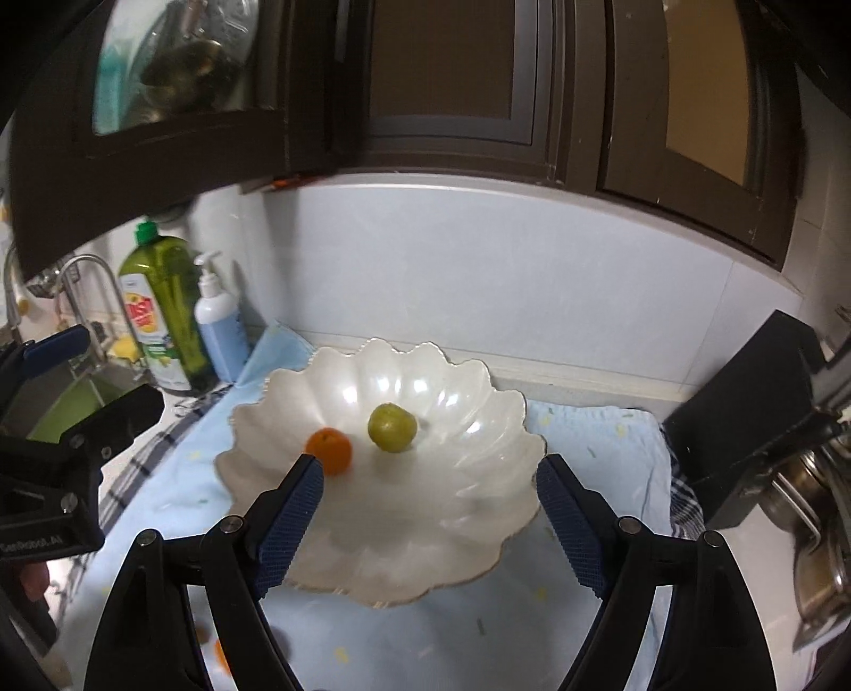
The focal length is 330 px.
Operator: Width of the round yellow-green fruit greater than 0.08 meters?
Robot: No
